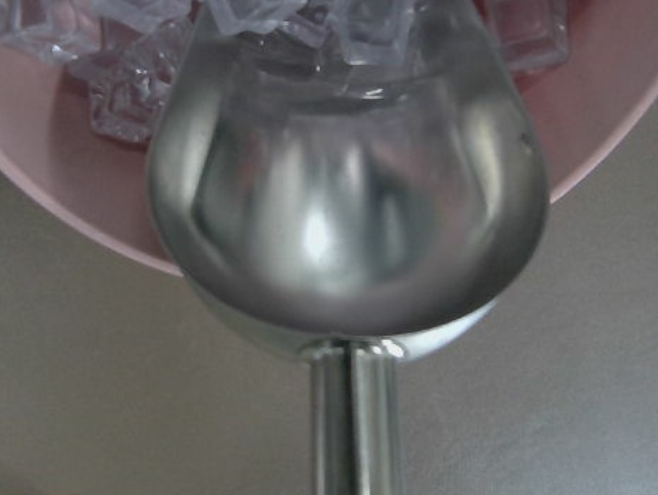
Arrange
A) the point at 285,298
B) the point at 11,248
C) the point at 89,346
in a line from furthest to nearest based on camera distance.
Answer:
the point at 89,346, the point at 11,248, the point at 285,298

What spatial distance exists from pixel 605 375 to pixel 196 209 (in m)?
0.28

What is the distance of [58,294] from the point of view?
0.28 m

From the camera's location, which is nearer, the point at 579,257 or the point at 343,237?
the point at 343,237

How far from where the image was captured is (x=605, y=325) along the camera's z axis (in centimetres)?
33.4

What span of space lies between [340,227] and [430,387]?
0.684ft

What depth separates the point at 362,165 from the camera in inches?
5.98

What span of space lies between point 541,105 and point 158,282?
17.5cm

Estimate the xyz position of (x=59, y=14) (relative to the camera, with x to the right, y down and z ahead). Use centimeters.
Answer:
(-7.5, -6.5, 17.5)

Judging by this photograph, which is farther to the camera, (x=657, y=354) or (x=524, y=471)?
(x=524, y=471)

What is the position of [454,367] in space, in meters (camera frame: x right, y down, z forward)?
(0.062, 0.060, 0.332)

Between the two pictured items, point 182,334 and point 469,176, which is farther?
point 182,334

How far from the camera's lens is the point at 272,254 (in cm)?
14.5

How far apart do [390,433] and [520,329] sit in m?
0.22

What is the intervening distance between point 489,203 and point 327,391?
59mm

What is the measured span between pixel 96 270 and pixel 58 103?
0.370 ft

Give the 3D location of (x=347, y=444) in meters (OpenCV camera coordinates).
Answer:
(0.003, 0.036, 0.122)

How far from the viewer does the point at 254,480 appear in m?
0.35

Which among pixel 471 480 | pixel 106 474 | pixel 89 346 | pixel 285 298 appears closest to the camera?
pixel 285 298

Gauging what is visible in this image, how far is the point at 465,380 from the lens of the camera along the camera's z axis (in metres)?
0.34

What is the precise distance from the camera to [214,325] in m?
0.30

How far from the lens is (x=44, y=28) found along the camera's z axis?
174 millimetres

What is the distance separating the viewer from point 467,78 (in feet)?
0.54
